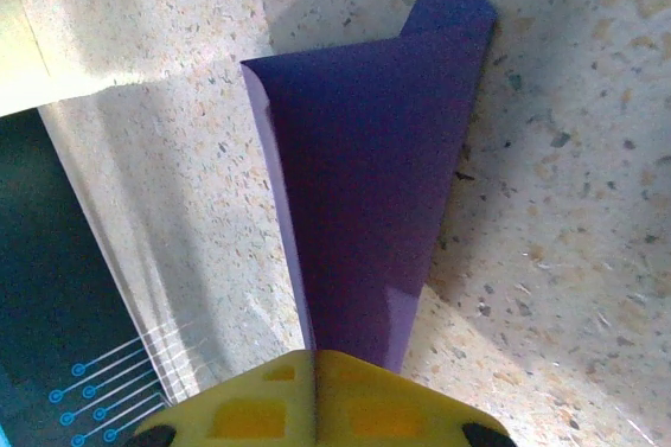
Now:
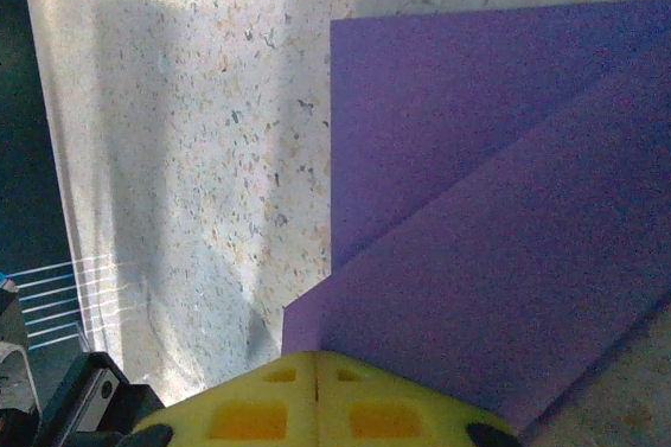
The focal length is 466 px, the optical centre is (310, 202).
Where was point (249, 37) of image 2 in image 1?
[212, 81]
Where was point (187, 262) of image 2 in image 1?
[227, 287]
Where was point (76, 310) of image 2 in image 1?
[155, 380]
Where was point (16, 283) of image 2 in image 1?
[95, 370]
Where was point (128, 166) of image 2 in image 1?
[158, 225]
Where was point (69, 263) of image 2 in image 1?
[137, 339]
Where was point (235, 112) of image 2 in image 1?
[221, 143]
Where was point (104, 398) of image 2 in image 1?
hidden
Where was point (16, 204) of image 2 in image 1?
[77, 298]
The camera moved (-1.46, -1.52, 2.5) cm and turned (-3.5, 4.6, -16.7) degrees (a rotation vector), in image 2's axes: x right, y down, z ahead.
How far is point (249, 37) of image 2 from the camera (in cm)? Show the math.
Same point in image 1: (212, 81)
Lens distortion: small
With the camera's turn undone = (212, 81) rotated by (3.5, -4.6, 16.7) degrees = (215, 18)
Disparity in x = 215 - 249 = -34 px
Pixels from centre = 215 - 310 = -95 px
Depth = (focal length * move right - pixels from centre * move ahead) / disparity = (466 * (-1.46) - (-95) * 2.5) / (-34) = (-680.36 - (-237.5)) / (-34) = -442.86 / (-34) = 13.0 cm
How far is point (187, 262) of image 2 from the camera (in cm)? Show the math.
Same point in image 1: (227, 287)
Lens distortion: small
With the camera's turn undone = (227, 287) rotated by (3.5, -4.6, 16.7) degrees = (172, 227)
Disparity in y = 227 - 262 = -35 px
Pixels from centre = 227 - 202 = 25 px
Depth = (focal length * move down - pixels from centre * move ahead) / disparity = (466 * (-1.52) - 25 * 2.5) / (-35) = (-708.32 - 62.5) / (-35) = -770.82 / (-35) = 22.0 cm
